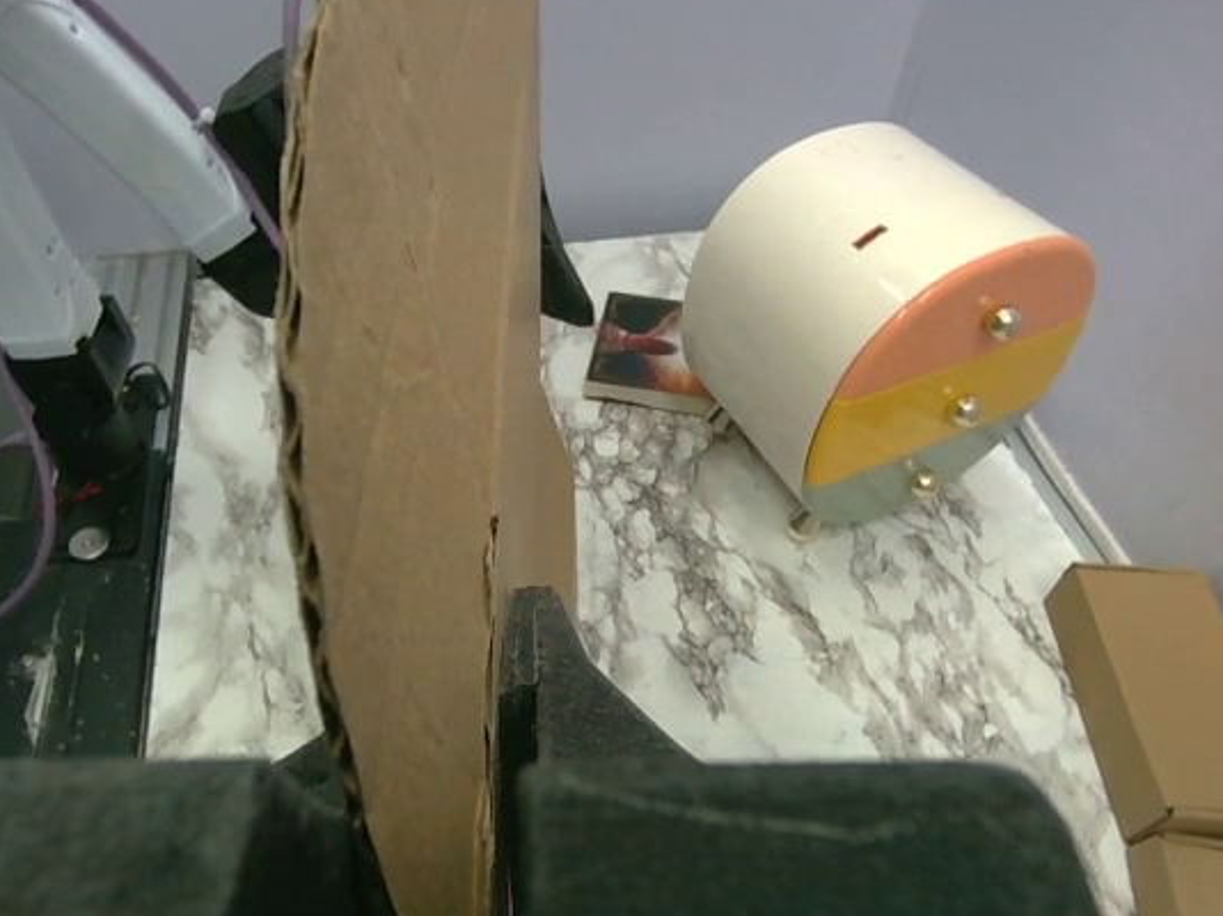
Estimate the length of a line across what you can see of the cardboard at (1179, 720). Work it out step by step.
Actual size ≈ 18.1 cm
Endpoints: (1127, 569), (1219, 837)
Apparent size = √((1219 − 1127)² + (837 − 569)²) = 283 px
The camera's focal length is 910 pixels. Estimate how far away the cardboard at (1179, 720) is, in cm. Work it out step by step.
Depth = focal length × actual size ÷ apparent size = 910 × 18.1 ÷ 283 = 58.2 cm
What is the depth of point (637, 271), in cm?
92.5
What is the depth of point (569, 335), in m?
0.86
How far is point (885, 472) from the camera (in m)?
0.65
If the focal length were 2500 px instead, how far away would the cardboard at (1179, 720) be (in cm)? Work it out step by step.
Depth = focal length × actual size ÷ apparent size = 2500 × 18.1 ÷ 283 = 159.9 cm
